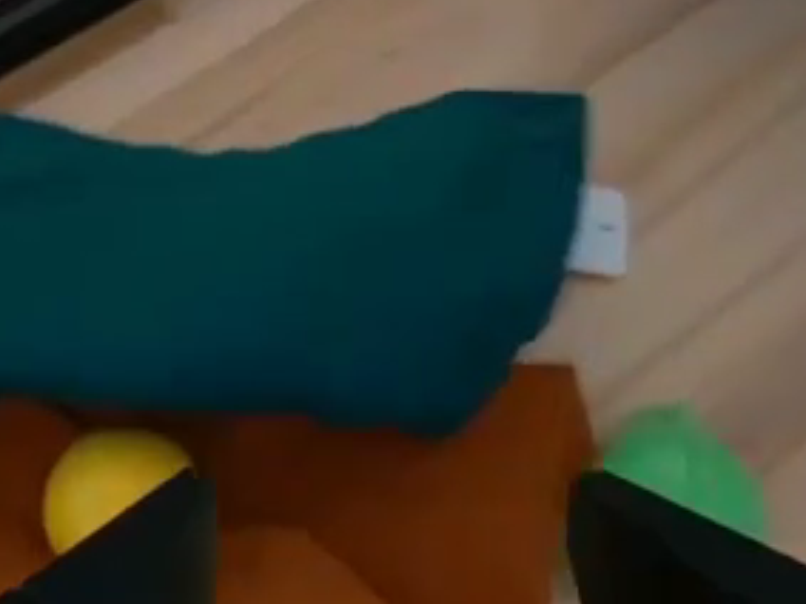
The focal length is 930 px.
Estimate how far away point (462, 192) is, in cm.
27.8
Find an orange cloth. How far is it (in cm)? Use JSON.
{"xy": [337, 554], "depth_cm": 27.2}
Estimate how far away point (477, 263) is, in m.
0.266
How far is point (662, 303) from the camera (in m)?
0.314
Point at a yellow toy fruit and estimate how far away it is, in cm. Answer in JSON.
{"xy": [112, 482], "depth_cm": 24.4}
